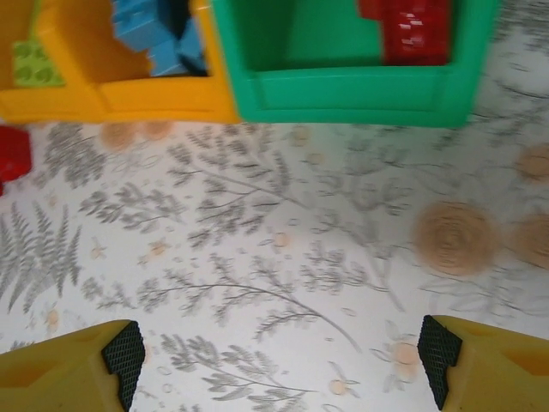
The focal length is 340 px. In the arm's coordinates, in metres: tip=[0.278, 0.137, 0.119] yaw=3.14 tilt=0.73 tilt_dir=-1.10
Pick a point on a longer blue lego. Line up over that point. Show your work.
Longer blue lego: at (141, 21)
Spot straight below the gripper: (350, 301)
Offset right in the image: about -0.108 m
Offset up in the image: about 0.172 m
Image right, in the arm's axes = (cos(yaw), sin(yaw)) = (cos(3.14), sin(3.14)) = (-1.000, 0.002)
Image up, in the arm's axes = (-sin(yaw), cos(yaw)) = (-0.002, -1.000)
Move = offset right * image right + offset up * image up = -0.108 * (-1.000, 0.002) + 0.172 * (-0.002, -1.000) = (0.108, -0.172) m
Goal = tip + move = (0.278, 0.137) + (0.108, -0.172) = (0.386, -0.035) m
Distance to move = sqrt(0.108^2 + (-0.172)^2) = 0.203 m
Lined up before the move (within 0.02 m)? 0.203 >= 0.02, so no
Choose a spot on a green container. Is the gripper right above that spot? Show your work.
Green container: at (304, 57)
Spot straight below the gripper: (350, 301)
Offset right in the image: about -0.018 m
Offset up in the image: about 0.153 m
Image right, in the arm's axes = (cos(yaw), sin(yaw)) = (cos(3.14), sin(3.14)) = (-1.000, 0.002)
Image up, in the arm's axes = (-sin(yaw), cos(yaw)) = (-0.002, -1.000)
Move = offset right * image right + offset up * image up = -0.018 * (-1.000, 0.002) + 0.153 * (-0.002, -1.000) = (0.018, -0.153) m
Goal = tip + move = (0.278, 0.137) + (0.018, -0.153) = (0.296, -0.016) m
Distance to move = sqrt(0.018^2 + (-0.153)^2) = 0.154 m
Lined up (within 0.02 m)? 0.154 >= 0.02, so no
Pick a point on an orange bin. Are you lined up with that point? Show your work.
Orange bin: at (109, 87)
Spot straight below the gripper: (350, 301)
Offset right in the image: about -0.143 m
Offset up in the image: about 0.140 m
Image right, in the arm's axes = (cos(yaw), sin(yaw)) = (cos(3.14), sin(3.14)) = (-1.000, 0.002)
Image up, in the arm's axes = (-sin(yaw), cos(yaw)) = (-0.002, -1.000)
Move = offset right * image right + offset up * image up = -0.143 * (-1.000, 0.002) + 0.140 * (-0.002, -1.000) = (0.143, -0.140) m
Goal = tip + move = (0.278, 0.137) + (0.143, -0.140) = (0.421, -0.003) m
Distance to move = sqrt(0.143^2 + (-0.140)^2) = 0.200 m
Lined up (within 0.02 m)? 0.200 >= 0.02, so no
